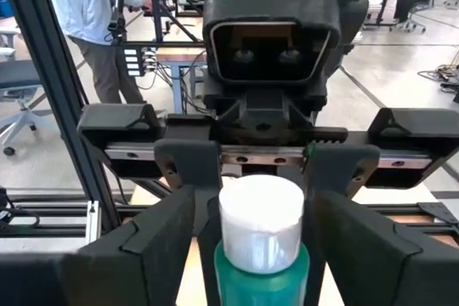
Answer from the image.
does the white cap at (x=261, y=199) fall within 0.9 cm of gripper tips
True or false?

False

